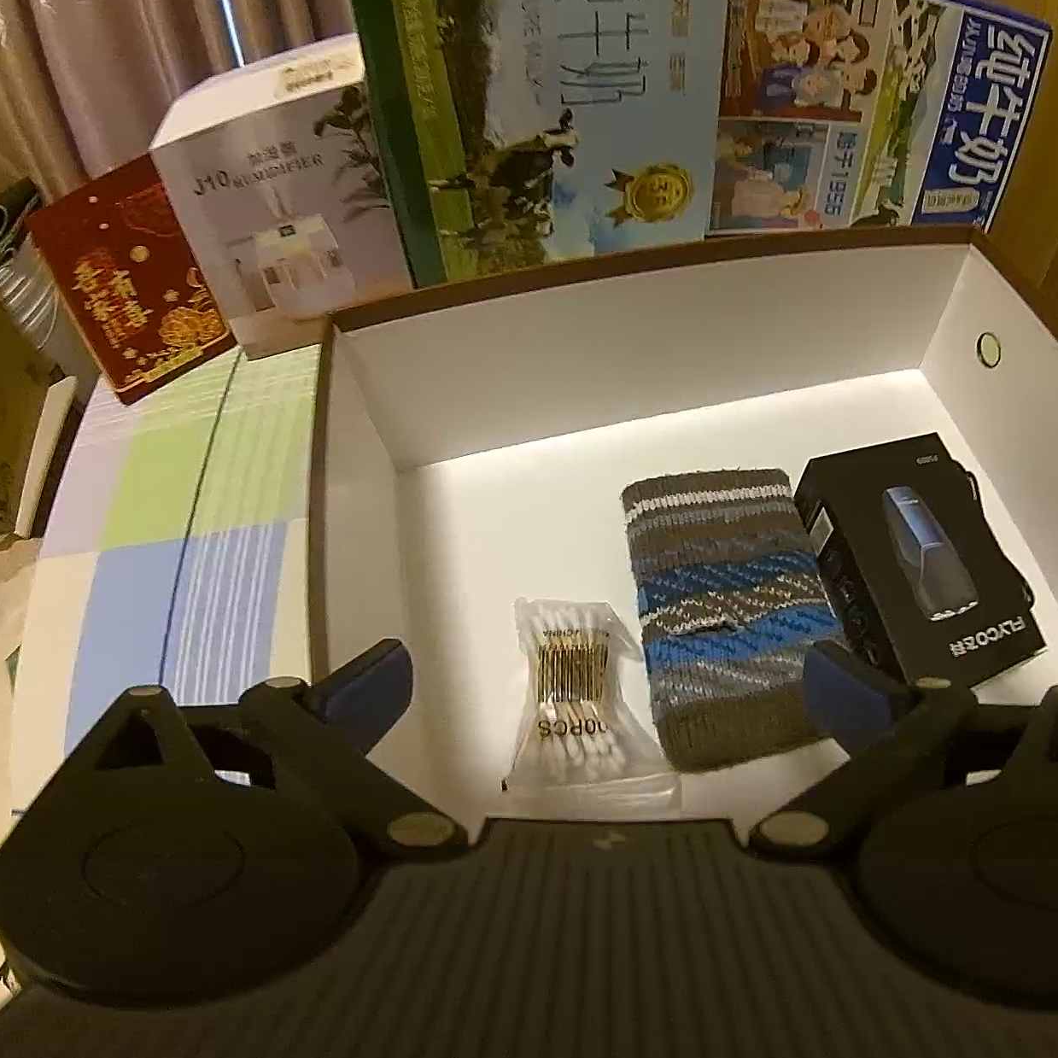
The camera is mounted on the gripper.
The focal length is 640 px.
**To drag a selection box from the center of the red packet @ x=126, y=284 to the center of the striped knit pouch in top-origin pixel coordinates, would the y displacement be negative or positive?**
positive

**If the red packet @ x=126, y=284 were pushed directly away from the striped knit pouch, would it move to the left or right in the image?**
left

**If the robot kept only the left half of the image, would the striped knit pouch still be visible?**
no

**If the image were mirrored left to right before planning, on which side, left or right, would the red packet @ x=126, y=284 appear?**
right

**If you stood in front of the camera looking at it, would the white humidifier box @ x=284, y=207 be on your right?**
yes

